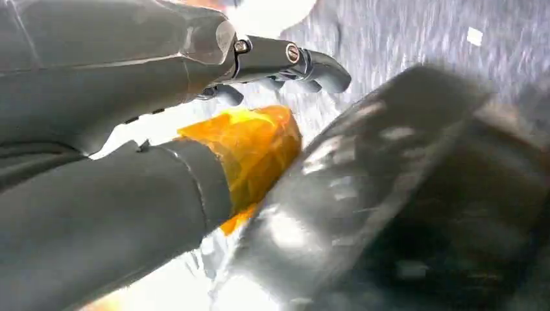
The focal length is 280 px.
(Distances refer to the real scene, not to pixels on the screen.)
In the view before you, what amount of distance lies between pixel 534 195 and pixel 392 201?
23 mm

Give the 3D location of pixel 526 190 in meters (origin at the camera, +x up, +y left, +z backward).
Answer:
(-0.005, -0.040, -0.044)

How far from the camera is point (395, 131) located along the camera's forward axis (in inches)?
1.92

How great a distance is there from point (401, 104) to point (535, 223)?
0.090 ft

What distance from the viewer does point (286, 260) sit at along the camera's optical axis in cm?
4.8

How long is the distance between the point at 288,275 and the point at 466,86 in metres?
0.050

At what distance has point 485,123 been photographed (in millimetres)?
49

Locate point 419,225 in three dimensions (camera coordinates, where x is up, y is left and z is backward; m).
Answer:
(-0.011, -0.022, -0.043)

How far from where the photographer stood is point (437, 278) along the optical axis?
41 millimetres

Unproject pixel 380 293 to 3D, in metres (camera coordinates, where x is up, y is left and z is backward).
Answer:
(-0.021, -0.016, -0.043)

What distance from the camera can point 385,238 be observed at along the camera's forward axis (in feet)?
0.142

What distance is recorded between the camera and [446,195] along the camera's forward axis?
44 millimetres

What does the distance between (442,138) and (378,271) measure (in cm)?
2.5

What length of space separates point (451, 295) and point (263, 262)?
0.030 metres

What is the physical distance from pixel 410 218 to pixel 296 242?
1.9 cm

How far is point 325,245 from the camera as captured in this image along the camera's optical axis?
45 mm

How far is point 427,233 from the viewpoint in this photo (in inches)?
1.69

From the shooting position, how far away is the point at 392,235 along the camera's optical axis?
4.3 centimetres
